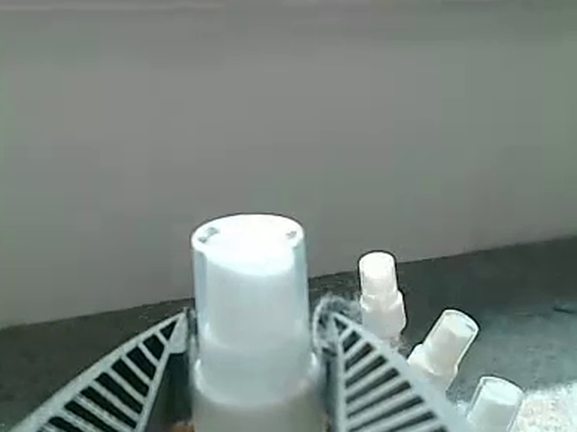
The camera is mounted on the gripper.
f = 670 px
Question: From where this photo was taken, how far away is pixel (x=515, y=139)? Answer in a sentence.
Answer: In this image, the depth of pixel (x=515, y=139) is roughly 60.3 centimetres.

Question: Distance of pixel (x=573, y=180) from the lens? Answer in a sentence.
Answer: As far as I can tell, pixel (x=573, y=180) is 65.8 centimetres from the camera.

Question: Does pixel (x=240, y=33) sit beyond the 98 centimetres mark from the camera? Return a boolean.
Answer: False

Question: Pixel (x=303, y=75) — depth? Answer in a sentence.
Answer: The camera's distance to pixel (x=303, y=75) comes out to 48.8 centimetres.

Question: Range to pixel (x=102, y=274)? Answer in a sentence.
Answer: In camera coordinates, pixel (x=102, y=274) has a depth of 50.1 centimetres.

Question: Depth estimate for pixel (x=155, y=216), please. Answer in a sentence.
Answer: From the viewpoint of this photo, pixel (x=155, y=216) is 49.5 centimetres away.

